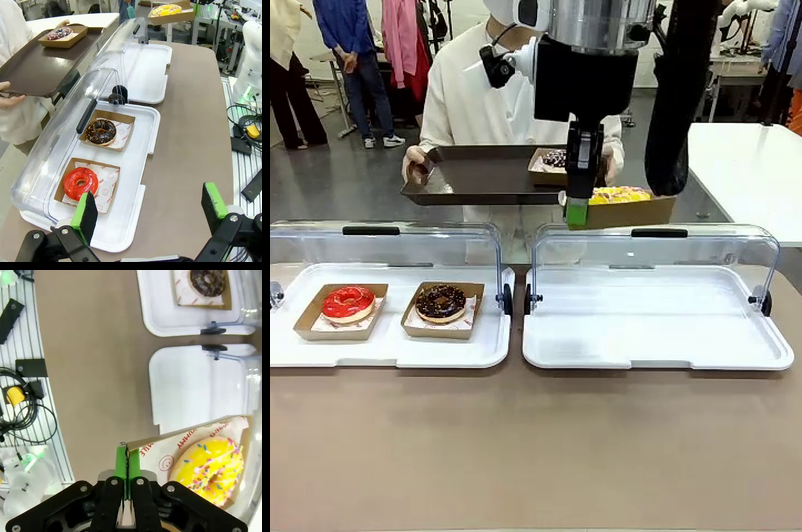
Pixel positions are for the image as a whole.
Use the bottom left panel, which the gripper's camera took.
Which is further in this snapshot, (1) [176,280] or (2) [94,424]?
(2) [94,424]

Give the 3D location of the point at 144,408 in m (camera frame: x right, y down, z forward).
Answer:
(0.035, 0.018, 0.497)

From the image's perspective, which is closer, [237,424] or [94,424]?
[237,424]

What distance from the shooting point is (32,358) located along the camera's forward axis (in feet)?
1.89

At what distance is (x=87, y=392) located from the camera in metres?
0.47

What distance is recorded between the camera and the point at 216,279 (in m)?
0.38

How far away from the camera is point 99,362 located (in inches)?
17.95

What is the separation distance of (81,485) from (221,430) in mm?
145

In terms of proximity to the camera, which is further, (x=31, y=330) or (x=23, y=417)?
(x=23, y=417)

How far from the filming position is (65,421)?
493 millimetres

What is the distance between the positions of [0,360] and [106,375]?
40.9 centimetres

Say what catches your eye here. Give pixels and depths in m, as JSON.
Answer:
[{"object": "yellow sprinkled donut", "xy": [209, 467], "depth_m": 0.167}]

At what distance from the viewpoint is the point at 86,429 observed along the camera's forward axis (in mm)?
504

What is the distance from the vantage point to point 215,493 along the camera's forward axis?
0.574 feet

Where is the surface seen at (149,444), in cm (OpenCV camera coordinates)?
(1.6, 3.5, 15.9)

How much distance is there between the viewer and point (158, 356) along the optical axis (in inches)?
17.32

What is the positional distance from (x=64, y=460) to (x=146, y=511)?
27.41 inches

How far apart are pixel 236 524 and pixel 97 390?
0.44 m
